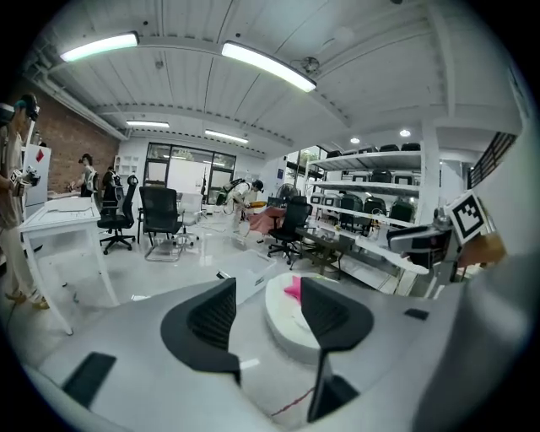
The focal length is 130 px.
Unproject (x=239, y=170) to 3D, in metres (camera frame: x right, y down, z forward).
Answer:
(-1.307, -1.943, 5.186)

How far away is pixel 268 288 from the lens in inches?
43.23

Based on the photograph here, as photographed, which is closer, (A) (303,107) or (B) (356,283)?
(B) (356,283)

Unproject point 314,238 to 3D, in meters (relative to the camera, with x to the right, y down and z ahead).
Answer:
(0.537, 0.277, 1.489)

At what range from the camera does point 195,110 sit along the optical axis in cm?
231.0

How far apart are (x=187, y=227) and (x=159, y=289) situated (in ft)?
7.453

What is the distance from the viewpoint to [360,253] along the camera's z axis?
2.065m

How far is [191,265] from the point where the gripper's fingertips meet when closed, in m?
1.872

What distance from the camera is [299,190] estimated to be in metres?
6.708

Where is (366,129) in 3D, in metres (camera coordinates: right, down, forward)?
(1.982, -1.771, 1.952)

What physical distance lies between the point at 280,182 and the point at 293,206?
398.2cm

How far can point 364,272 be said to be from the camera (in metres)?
1.615

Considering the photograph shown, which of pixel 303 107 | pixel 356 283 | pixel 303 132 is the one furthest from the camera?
pixel 303 132

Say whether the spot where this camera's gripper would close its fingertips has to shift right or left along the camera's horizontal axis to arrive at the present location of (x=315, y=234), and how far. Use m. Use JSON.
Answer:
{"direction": "right", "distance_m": 0.570}

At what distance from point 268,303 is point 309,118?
339.5cm

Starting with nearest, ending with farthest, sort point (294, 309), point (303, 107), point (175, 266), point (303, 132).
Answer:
point (294, 309) < point (175, 266) < point (303, 107) < point (303, 132)

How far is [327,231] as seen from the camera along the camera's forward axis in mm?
1848

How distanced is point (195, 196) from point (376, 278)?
135.63 inches

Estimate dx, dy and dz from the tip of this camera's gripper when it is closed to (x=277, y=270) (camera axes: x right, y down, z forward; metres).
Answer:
(0.099, 0.761, 1.695)

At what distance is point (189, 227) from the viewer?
296.7cm

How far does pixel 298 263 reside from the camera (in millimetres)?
2098

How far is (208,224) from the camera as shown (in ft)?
11.472

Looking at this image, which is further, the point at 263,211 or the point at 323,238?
the point at 263,211

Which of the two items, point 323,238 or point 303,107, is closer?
point 323,238

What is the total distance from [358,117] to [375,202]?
1.859m

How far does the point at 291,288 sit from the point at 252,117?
357.3 centimetres

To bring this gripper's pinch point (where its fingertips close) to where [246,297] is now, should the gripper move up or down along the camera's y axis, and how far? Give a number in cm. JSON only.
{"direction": "down", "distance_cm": 77.5}
